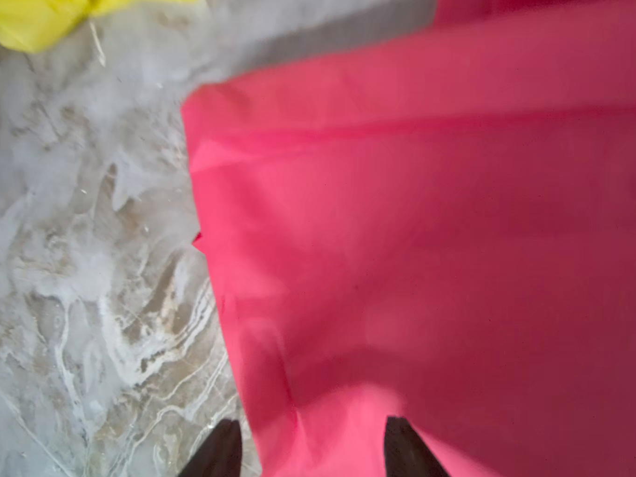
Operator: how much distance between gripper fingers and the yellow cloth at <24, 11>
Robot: roughly 182 mm
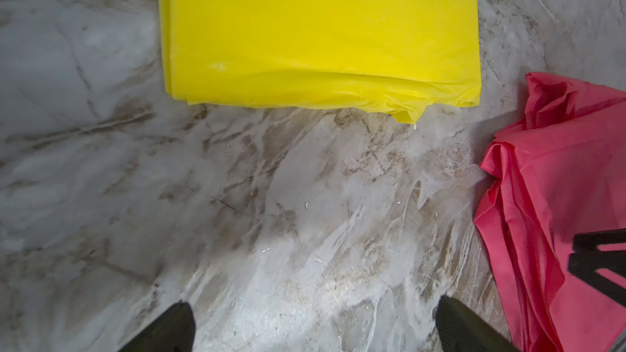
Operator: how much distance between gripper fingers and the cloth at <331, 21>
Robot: roughly 150 mm
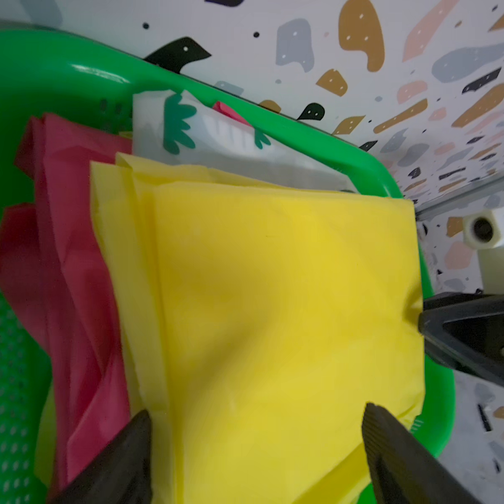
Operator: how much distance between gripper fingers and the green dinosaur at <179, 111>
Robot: roughly 133 mm
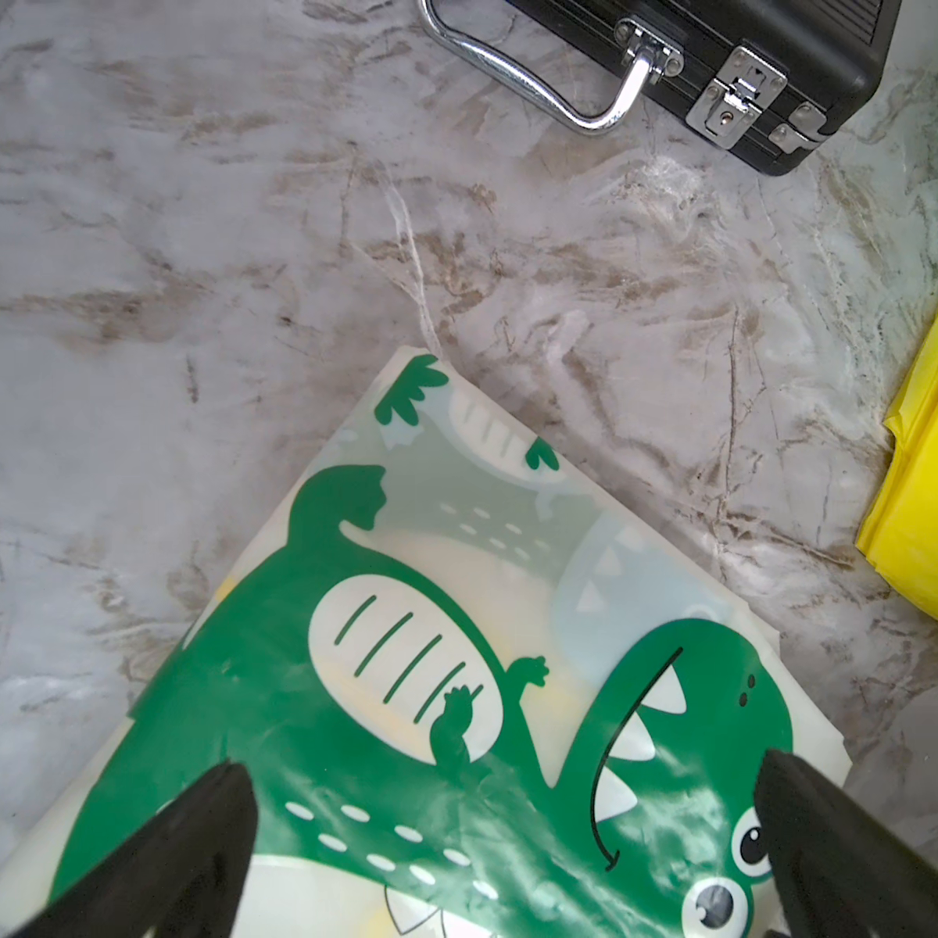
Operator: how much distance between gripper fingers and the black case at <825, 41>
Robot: roughly 294 mm
